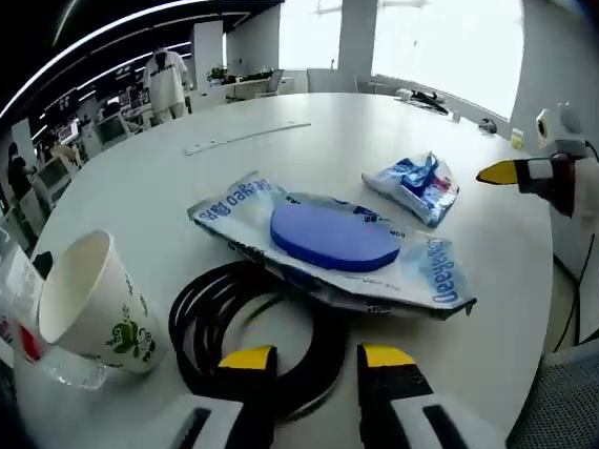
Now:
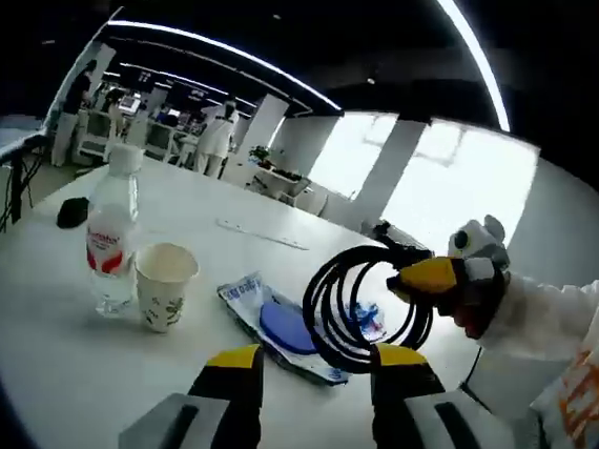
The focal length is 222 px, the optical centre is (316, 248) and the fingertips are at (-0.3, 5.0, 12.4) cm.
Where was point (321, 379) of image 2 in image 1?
[422, 310]
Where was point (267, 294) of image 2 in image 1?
[279, 197]
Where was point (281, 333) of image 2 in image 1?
[317, 245]
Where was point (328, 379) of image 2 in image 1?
[435, 306]
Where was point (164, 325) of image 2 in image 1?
[142, 364]
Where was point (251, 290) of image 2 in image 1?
[249, 197]
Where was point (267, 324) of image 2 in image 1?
[287, 239]
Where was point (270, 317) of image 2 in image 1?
[289, 226]
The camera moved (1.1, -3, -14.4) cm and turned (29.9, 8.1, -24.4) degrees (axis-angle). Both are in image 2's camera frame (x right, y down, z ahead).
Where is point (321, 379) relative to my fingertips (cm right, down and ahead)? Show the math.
In image 1: (422, 310)
Lens distortion: noticeable, but triangulation still works here
With the camera's turn undone = (422, 310) rotated by (-29.9, -8.1, 24.4) degrees = (345, 515)
Shift in y = 515 - 379 = 136 px
Pixels from centre = 515 - 248 = 267 px
Depth = (focal length * move down - pixels from centre * move ahead) / shift = (222 * (-3) - 267 * (-14.4)) / 136 = (-666 - (-3844.8)) / 136 = 3178.8 / 136 = 23.4 cm
Right of the camera: about 0.5 cm
Down from the camera: about 15.8 cm
From the fingertips = (right, down, depth) - fingertips = (0.5, 15.8, 23.4) - (-0.3, 5.0, 12.4) = (0.8, 10.8, 11.0) cm
Between the fingers? no
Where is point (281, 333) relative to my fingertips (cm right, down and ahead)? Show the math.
In image 1: (317, 245)
Lens distortion: too large to triangulate
Depth: about 27.8 cm
Right of the camera: about -4.7 cm
Down from the camera: about 11.5 cm
From the fingertips = (right, down, depth) - fingertips = (-4.7, 11.5, 27.8) - (-0.3, 5.0, 12.4) = (-4.4, 6.5, 15.4) cm
Between the fingers? no
